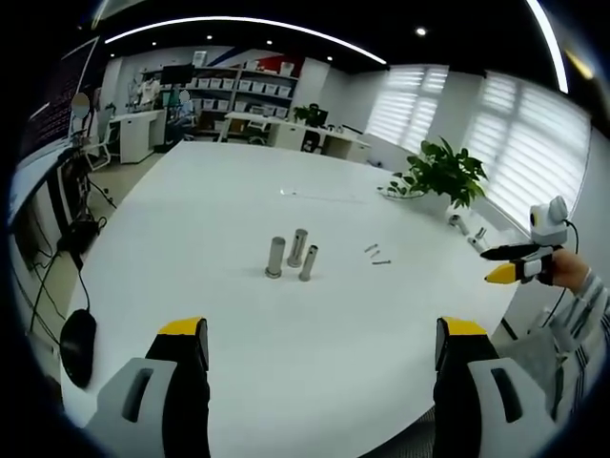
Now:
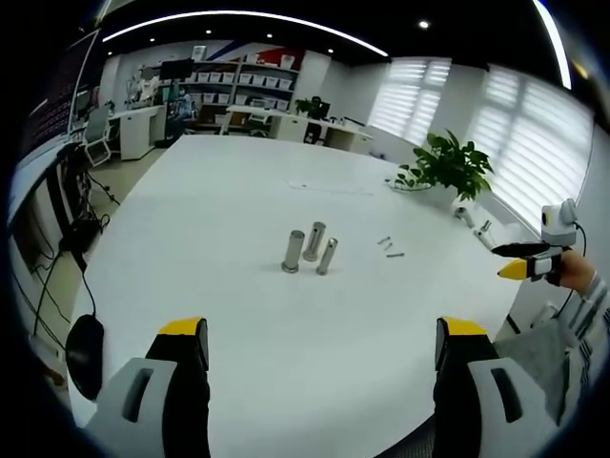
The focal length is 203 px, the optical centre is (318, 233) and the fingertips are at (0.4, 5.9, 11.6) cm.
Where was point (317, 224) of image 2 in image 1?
[299, 231]
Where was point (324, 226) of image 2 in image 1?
[306, 233]
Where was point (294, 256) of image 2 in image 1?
[276, 262]
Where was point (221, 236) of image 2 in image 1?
[211, 241]
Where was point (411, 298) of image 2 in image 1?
[397, 304]
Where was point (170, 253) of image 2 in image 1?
[163, 256]
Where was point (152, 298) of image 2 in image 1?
[147, 299]
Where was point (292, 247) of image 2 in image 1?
[273, 253]
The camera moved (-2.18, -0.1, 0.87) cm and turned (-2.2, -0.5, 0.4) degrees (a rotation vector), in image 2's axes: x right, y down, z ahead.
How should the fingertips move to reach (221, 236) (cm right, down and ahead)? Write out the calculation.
Same point in image 1: (211, 241)
Lens distortion: small
With the camera's turn undone = (211, 241) rotated by (2.2, 0.5, -0.4) degrees = (213, 234)
Disparity in x = 213 - 221 = -8 px, too small to triangulate
Estimated depth ~ 31.6 cm
Right of the camera ~ -16.5 cm
Down from the camera ~ 0.5 cm
From the fingertips = (right, down, depth) - fingertips = (-16.5, 0.5, 31.6) - (0.4, 5.9, 11.6) = (-16.9, -5.4, 20.0) cm
Would closing now pinch that exact spot? no
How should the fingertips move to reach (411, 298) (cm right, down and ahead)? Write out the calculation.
Same point in image 1: (397, 304)
Lens distortion: too large to triangulate
Estimated depth ~ 31.7 cm
Right of the camera ~ 16.2 cm
Down from the camera ~ 11.4 cm
From the fingertips = (right, down, depth) - fingertips = (16.2, 11.4, 31.7) - (0.4, 5.9, 11.6) = (15.8, 5.5, 20.1) cm
Would closing now pinch that exact spot? no
